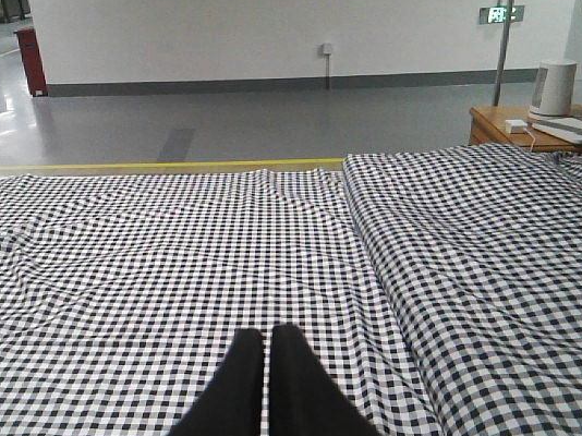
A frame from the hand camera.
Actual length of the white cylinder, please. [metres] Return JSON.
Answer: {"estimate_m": 0.18}
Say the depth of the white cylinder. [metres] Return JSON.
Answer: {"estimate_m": 1.81}
